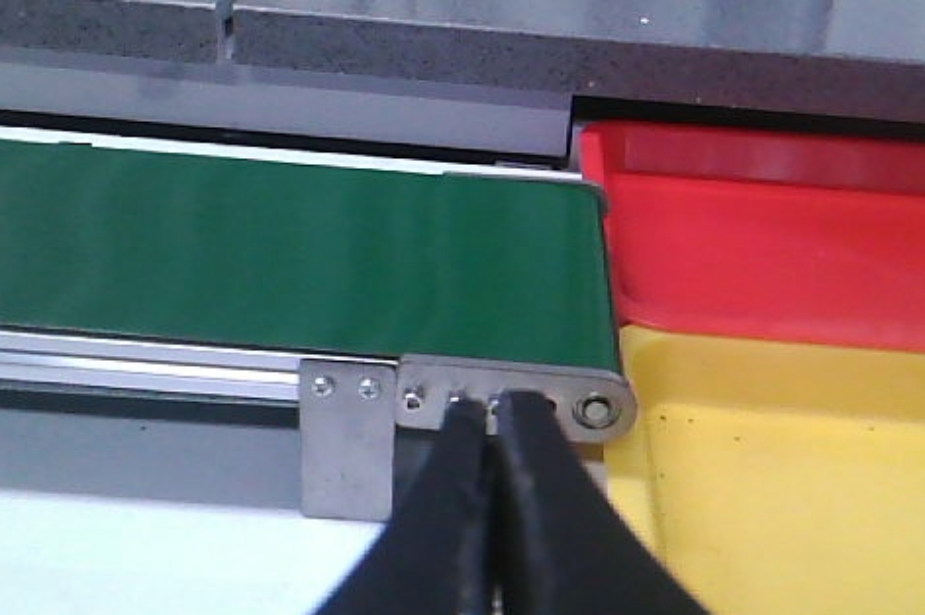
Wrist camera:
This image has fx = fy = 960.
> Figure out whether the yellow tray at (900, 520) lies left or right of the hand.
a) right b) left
a
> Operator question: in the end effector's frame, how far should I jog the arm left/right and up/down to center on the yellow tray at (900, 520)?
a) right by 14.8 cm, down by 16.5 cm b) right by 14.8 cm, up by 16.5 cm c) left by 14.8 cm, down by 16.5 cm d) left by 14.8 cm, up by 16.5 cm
a
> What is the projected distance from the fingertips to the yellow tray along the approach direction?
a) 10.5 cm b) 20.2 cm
b
